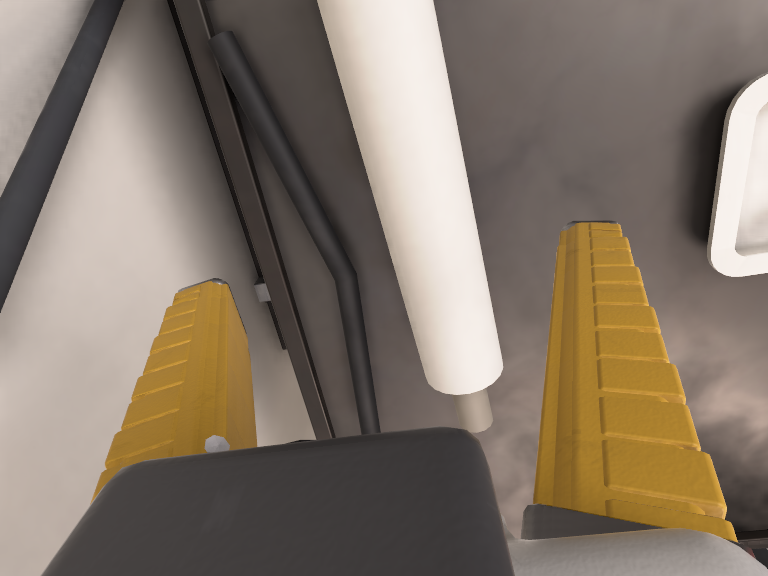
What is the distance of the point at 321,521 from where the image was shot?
2.8 centimetres

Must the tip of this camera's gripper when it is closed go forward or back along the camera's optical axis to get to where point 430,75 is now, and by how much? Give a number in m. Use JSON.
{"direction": "forward", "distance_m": 0.046}

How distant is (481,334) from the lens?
0.912ft

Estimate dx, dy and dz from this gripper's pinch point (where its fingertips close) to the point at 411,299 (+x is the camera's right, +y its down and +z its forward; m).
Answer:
(0.014, 0.009, 0.105)

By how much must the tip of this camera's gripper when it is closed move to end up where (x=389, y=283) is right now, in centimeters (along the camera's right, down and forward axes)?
(0.0, -0.2, 15.1)

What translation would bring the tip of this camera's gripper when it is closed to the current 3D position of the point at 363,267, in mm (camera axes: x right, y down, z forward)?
(-18, -13, 146)

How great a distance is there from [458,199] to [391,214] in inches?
1.49

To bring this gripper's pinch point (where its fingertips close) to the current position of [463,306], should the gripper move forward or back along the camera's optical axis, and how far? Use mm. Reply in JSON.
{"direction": "forward", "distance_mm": 96}

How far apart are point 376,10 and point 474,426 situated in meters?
0.269

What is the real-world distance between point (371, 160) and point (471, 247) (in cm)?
7.6

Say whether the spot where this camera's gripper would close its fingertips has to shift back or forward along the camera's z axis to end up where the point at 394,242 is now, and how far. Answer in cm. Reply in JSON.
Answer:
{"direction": "forward", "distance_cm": 8.9}

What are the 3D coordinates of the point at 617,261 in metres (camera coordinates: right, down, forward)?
(0.063, -0.007, 0.120)

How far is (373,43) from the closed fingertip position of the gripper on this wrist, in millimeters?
118

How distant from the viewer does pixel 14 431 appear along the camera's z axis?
0.221 m

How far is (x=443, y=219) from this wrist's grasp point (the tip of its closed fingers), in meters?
0.086

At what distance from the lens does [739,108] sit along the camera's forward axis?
24.7 centimetres

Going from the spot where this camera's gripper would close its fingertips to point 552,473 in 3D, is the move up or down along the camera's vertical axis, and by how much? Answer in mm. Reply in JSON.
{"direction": "down", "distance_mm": 30}

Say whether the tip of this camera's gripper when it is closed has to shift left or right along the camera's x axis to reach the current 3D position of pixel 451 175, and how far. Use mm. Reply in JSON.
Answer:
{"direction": "right", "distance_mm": 33}

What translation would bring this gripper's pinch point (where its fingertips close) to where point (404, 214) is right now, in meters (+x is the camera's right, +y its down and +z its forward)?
(0.008, -0.039, 0.074)

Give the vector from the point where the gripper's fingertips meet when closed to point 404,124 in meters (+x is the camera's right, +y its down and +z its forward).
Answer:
(0.007, -0.080, 0.051)
